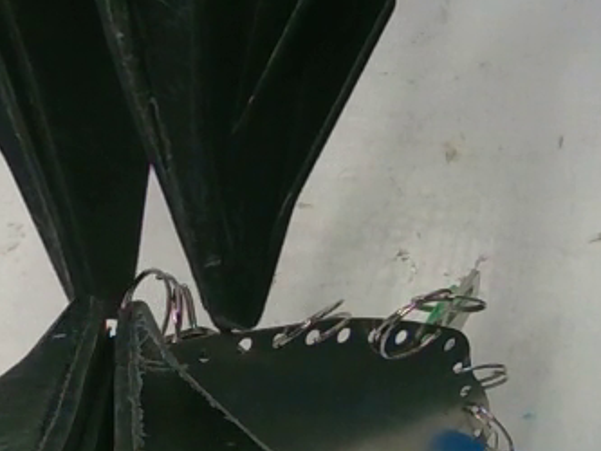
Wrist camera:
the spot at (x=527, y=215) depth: 0.33 m
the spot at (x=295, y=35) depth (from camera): 0.15 m
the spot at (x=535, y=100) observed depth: 0.36 m
